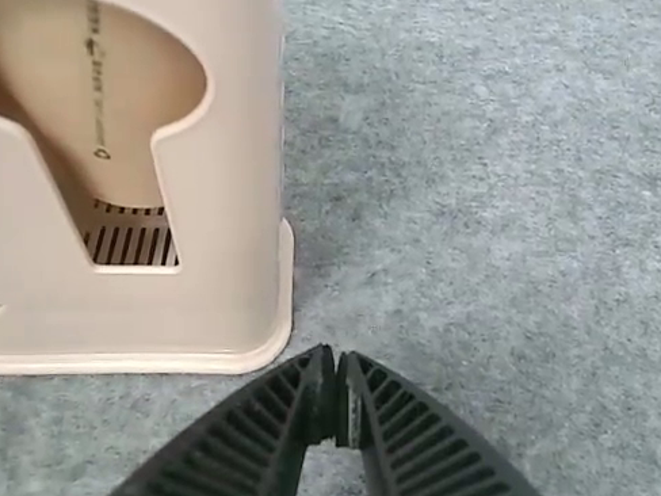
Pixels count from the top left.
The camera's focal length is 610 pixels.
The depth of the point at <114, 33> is 10.6 cm.
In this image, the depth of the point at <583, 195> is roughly 22.7 cm.
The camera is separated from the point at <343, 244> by 21.3 cm.
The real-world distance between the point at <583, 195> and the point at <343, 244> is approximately 9.3 cm.
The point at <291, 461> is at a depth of 10.5 cm.
